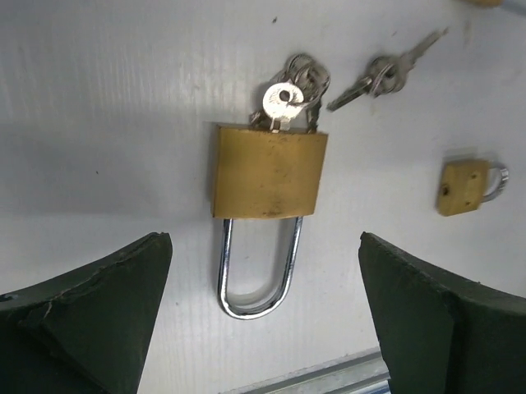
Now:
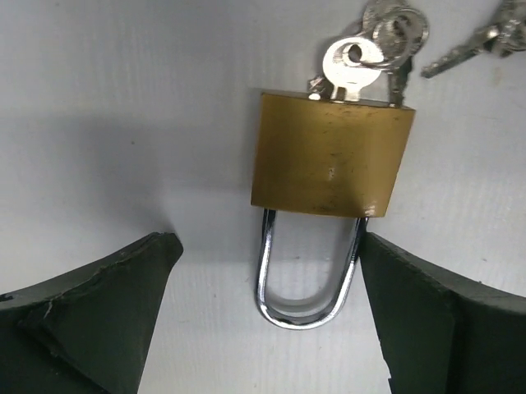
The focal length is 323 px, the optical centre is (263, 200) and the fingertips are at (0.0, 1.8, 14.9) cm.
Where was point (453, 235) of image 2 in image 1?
[357, 223]
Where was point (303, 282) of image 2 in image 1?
[252, 278]
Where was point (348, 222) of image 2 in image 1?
[285, 222]
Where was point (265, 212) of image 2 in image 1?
[224, 221]
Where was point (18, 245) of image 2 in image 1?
out of view
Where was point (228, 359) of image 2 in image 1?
[191, 360]
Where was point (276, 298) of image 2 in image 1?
[232, 295]
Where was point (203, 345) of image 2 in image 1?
[168, 349]
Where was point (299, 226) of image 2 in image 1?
[247, 230]
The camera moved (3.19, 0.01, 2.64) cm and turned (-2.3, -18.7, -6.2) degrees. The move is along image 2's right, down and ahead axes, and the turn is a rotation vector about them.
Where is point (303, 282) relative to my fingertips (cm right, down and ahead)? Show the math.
Same point in image 1: (252, 278)
Lens distortion: small
Corrected for the turn = (252, 278) rotated by (2.3, 18.7, 6.2) degrees = (351, 271)
Parallax in x = 351 - 303 = 48 px
Pixels from centre = 351 - 263 = 88 px
Depth = (focal length × move right - pixels from centre × move ahead) / parallax = (323 × 3.19 - 88 × 2.64) / 48 = (1030.37 - 232.32) / 48 = 798.05 / 48 = 16.6 cm
Right of the camera = (x - centre x) × depth / focal length = (303 - 263) × 16.6 / 323 = 2.1 cm
Down from the camera = (y - centre y) × depth / focal length = (282 - 200) × 16.6 / 323 = 4.2 cm
Offset = (right, down, depth) - fingertips = (2.1, 4.2, 16.6) - (0.0, 1.8, 14.9) = (2.1, 2.4, 1.7) cm
Is that point where the fingertips would close? no
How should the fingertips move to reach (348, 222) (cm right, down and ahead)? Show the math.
Same point in image 1: (285, 222)
Lens distortion: small
Corrected for the turn = (285, 222) rotated by (2.3, 18.7, 6.2) degrees = (395, 219)
Parallax in x = 395 - 348 = 47 px
Pixels from centre = 395 - 263 = 132 px
Depth = (focal length × move right - pixels from centre × move ahead) / parallax = (323 × 3.19 - 132 × 2.64) / 47 = (1030.37 - 348.48) / 47 = 681.89 / 47 = 14.5 cm
Right of the camera = (x - centre x) × depth / focal length = (348 - 263) × 14.5 / 323 = 3.8 cm
Down from the camera = (y - centre y) × depth / focal length = (222 - 200) × 14.5 / 323 = 1.0 cm
Offset = (right, down, depth) - fingertips = (3.8, 1.0, 14.5) - (0.0, 1.8, 14.9) = (3.8, -0.8, -0.4) cm
Is that point where the fingertips would close? maybe
